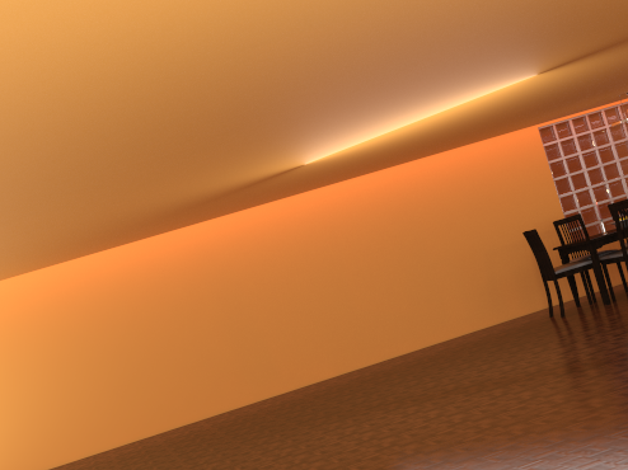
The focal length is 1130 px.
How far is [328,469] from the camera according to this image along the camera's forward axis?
19.0ft

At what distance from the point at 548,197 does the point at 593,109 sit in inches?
39.5

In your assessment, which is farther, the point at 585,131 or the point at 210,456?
the point at 585,131

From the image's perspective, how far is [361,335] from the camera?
10.6 meters

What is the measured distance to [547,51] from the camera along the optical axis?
225 inches

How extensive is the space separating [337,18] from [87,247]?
19.0 ft

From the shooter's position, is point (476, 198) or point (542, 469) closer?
point (542, 469)

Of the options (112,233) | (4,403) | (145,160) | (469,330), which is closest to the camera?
(145,160)

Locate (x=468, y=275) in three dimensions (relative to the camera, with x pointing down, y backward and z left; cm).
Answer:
(39, -1093, -149)

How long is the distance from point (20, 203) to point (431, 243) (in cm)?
613

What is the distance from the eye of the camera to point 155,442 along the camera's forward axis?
950 cm

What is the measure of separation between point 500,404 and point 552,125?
18.3 feet

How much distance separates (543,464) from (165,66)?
2265 mm

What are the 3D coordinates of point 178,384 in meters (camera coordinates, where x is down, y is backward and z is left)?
(1.37, -10.23, 1.24)

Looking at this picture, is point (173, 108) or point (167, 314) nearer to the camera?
point (173, 108)

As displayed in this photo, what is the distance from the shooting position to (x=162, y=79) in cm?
352

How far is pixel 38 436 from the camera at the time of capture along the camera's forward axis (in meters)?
9.92

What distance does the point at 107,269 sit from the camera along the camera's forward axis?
1019cm

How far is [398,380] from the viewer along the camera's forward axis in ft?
28.8

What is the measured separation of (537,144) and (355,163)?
307 centimetres

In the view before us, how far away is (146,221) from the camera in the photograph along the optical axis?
8261mm

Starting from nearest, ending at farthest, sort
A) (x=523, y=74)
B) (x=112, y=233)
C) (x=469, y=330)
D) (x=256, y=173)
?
(x=523, y=74), (x=256, y=173), (x=112, y=233), (x=469, y=330)

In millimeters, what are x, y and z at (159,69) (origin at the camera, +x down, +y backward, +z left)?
(-491, -3372, 459)
